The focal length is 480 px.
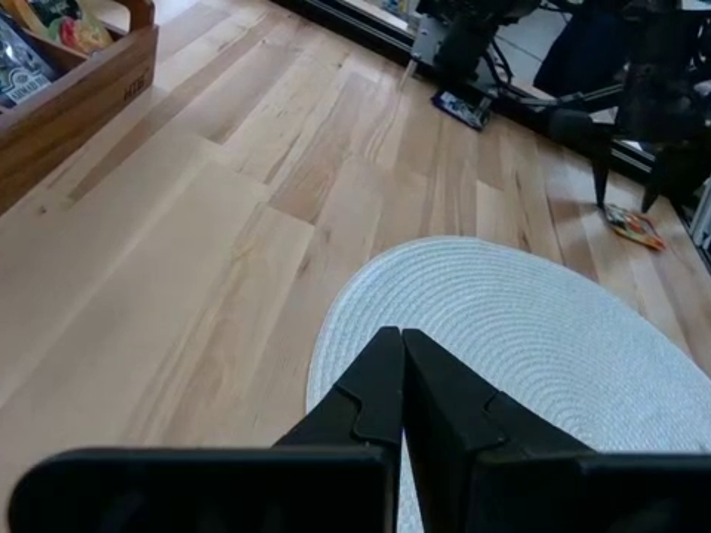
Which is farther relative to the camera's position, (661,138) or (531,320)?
(661,138)

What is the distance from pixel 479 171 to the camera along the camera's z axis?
50.5 centimetres

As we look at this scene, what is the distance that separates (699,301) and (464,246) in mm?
300

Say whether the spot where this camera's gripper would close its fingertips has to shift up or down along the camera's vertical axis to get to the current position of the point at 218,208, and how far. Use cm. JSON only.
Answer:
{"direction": "up", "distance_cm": 5.9}

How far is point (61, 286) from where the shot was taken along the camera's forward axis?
242 millimetres

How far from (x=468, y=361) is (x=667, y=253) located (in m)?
0.380

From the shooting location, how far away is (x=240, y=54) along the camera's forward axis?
481 mm

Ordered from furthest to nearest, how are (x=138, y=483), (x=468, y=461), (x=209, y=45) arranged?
(x=209, y=45) → (x=468, y=461) → (x=138, y=483)

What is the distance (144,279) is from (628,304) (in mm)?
410

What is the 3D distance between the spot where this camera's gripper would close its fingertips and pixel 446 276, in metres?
0.259

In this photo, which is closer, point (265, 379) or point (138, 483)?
point (138, 483)

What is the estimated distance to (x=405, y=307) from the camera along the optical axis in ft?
1.058

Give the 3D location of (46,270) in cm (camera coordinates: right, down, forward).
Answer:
(-15.7, 0.2, 24.6)

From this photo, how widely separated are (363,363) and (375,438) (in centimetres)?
2.5

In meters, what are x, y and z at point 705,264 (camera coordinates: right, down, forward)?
(0.425, -0.003, 0.569)

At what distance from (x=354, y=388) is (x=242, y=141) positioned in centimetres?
34.3

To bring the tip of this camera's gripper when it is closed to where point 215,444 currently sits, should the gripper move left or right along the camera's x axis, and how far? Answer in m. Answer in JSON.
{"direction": "left", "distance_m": 0.076}

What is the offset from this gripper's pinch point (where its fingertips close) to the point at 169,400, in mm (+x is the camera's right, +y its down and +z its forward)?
(-99, 42, 115)

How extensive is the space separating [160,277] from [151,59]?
0.666 ft

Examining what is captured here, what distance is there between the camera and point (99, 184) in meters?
0.297

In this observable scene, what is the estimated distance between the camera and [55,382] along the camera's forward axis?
211 mm

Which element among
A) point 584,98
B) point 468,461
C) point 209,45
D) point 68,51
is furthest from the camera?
point 584,98

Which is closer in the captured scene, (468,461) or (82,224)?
(468,461)

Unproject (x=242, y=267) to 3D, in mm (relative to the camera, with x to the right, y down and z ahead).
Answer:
(-69, 0, 295)

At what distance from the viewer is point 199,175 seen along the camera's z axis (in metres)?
0.337

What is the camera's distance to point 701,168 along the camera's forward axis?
629 millimetres

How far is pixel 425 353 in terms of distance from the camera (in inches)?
3.55
